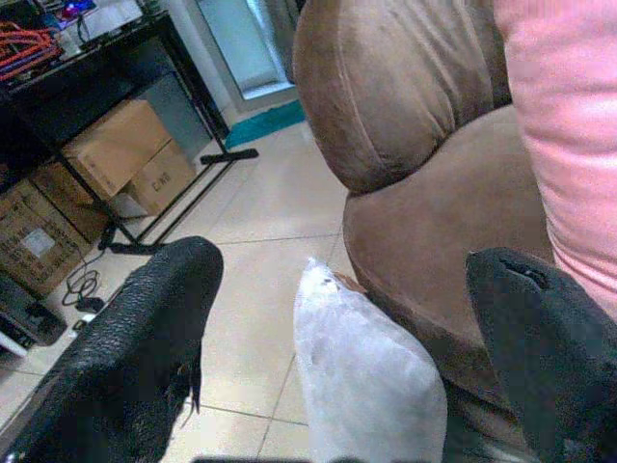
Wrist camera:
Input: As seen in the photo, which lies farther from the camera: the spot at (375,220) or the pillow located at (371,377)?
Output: The spot at (375,220)
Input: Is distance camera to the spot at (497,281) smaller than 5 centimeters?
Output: No
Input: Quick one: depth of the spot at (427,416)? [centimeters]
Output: 40.5 centimeters
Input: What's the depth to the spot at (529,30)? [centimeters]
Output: 25.5 centimeters
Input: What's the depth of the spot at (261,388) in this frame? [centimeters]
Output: 86.8 centimeters
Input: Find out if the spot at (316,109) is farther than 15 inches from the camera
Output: Yes
